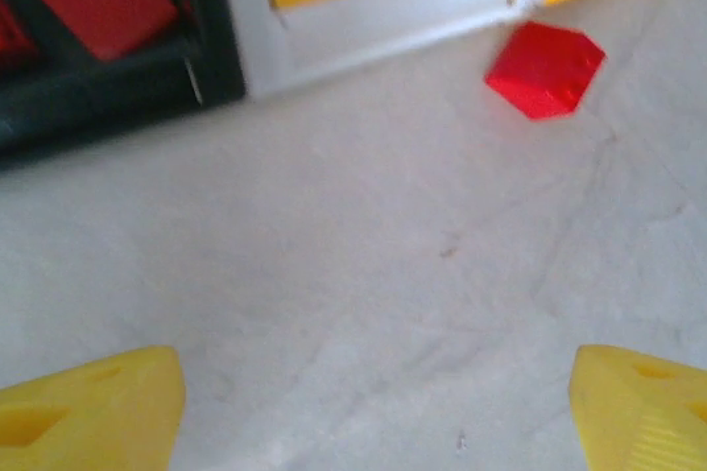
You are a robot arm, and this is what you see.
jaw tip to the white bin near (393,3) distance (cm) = 12.3
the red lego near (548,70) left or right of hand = right
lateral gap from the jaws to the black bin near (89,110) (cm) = 8.4 left
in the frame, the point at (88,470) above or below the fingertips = below
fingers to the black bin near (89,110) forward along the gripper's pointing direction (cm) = 7.7
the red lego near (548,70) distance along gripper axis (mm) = 142
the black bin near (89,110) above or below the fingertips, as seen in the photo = above
